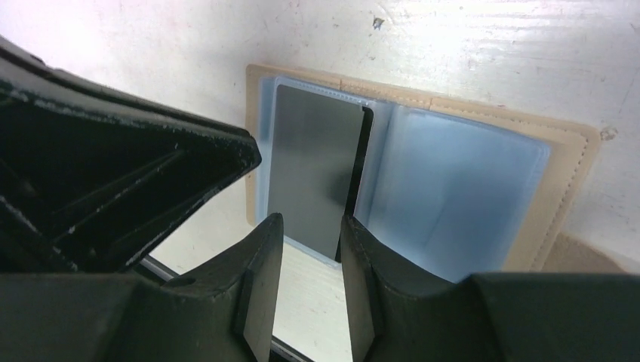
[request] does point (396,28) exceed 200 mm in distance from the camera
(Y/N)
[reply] N
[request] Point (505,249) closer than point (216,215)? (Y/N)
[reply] Y
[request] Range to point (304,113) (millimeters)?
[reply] 170 mm
